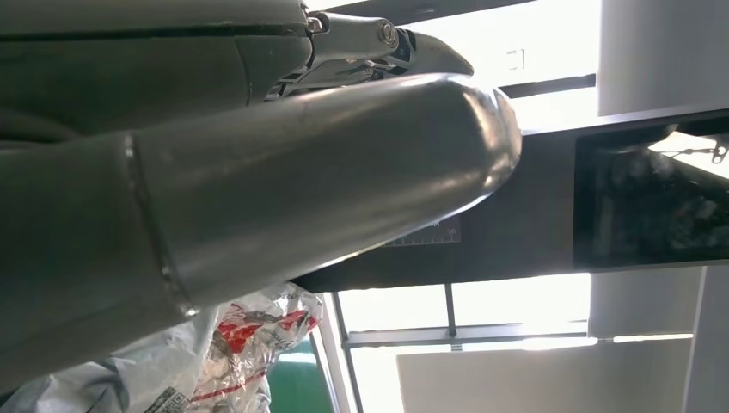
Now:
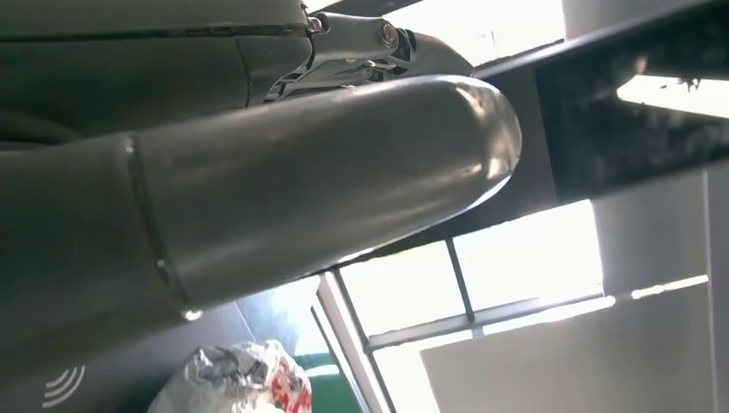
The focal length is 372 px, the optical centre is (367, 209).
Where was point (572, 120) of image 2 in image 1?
[600, 195]
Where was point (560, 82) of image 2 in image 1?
[596, 156]
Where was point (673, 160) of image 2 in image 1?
[692, 250]
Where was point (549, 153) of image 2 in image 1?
[572, 221]
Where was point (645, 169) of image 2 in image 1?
[662, 253]
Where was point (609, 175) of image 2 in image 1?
[626, 252]
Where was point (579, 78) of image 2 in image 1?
[616, 156]
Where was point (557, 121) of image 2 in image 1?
[586, 193]
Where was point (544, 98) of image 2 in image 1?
[578, 169]
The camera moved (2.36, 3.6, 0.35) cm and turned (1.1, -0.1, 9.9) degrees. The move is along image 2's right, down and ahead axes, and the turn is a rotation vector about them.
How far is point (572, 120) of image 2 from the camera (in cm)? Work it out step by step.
In image 1: (600, 195)
Lens distortion: small
With the camera's turn undone = (600, 195) rotated by (-1.1, 0.1, -9.9) degrees = (595, 162)
Parallax in y = 162 − 120 = 42 px
Pixels from centre = 162 − 209 = -47 px
Depth = (focal length × move down − pixels from centre × move ahead) / parallax = (372 × 3.6 − (-47) × 0.35) / 42 = (1339.2 − (-16.45)) / 42 = 1355.65 / 42 = 32.3 cm
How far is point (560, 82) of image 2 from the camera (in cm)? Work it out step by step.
In image 1: (596, 156)
Lens distortion: small
With the camera's turn undone = (596, 156) rotated by (-1.1, 0.1, -9.9) degrees = (584, 125)
Parallax in y = 125 − 82 = 43 px
Pixels from centre = 125 − 209 = -84 px
Depth = (focal length × move down − pixels from centre × move ahead) / parallax = (372 × 3.6 − (-84) × 0.35) / 43 = (1339.2 − (-29.4)) / 43 = 1368.6 / 43 = 31.8 cm
